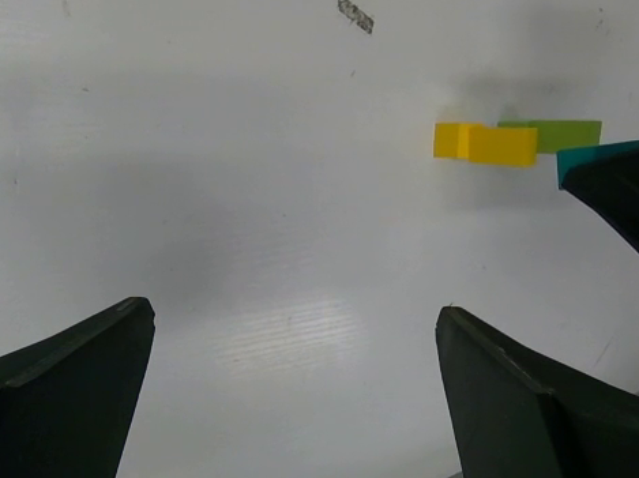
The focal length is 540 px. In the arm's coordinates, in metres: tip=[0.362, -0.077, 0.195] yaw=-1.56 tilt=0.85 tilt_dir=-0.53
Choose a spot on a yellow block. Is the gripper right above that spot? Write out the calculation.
Yellow block: pixel (491, 146)
Spot straight below the gripper: (142, 232)
Error right in the picture ~ 0.226 m
Error up in the picture ~ 0.051 m
Picture right, in the arm's axes = (cos(yaw), sin(yaw)) = (cos(-1.56), sin(-1.56)) = (0.011, -1.000)
Picture up, in the arm's axes = (-sin(yaw), cos(yaw)) = (1.000, 0.011)
Move = error right * picture right + error up * picture up = 0.226 * (0.011, -1.000) + 0.051 * (1.000, 0.011) = (0.053, -0.225) m
Target = tip + move = (0.362, -0.077) + (0.053, -0.225) = (0.415, -0.302) m
Distance to move = sqrt(0.053**2 + (-0.225)**2) = 0.231 m
Lined up (within 0.02 m)? 0.231 >= 0.02, so no
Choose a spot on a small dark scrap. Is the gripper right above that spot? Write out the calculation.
Small dark scrap: pixel (354, 14)
Spot straight below the gripper: (142, 232)
Error right in the picture ~ 0.140 m
Error up in the picture ~ 0.134 m
Picture right, in the arm's axes = (cos(yaw), sin(yaw)) = (cos(-1.56), sin(-1.56)) = (0.011, -1.000)
Picture up, in the arm's axes = (-sin(yaw), cos(yaw)) = (1.000, 0.011)
Move = error right * picture right + error up * picture up = 0.140 * (0.011, -1.000) + 0.134 * (1.000, 0.011) = (0.136, -0.139) m
Target = tip + move = (0.362, -0.077) + (0.136, -0.139) = (0.498, -0.216) m
Distance to move = sqrt(0.136**2 + (-0.139)**2) = 0.194 m
Lined up (within 0.02 m)? 0.194 >= 0.02, so no
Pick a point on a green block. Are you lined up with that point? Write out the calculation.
Green block: pixel (556, 134)
Spot straight below the gripper: (142, 232)
Error right in the picture ~ 0.292 m
Error up in the picture ~ 0.061 m
Picture right, in the arm's axes = (cos(yaw), sin(yaw)) = (cos(-1.56), sin(-1.56)) = (0.011, -1.000)
Picture up, in the arm's axes = (-sin(yaw), cos(yaw)) = (1.000, 0.011)
Move = error right * picture right + error up * picture up = 0.292 * (0.011, -1.000) + 0.061 * (1.000, 0.011) = (0.064, -0.291) m
Target = tip + move = (0.362, -0.077) + (0.064, -0.291) = (0.426, -0.368) m
Distance to move = sqrt(0.064**2 + (-0.291)**2) = 0.298 m
Lined up (within 0.02 m)? 0.298 >= 0.02, so no
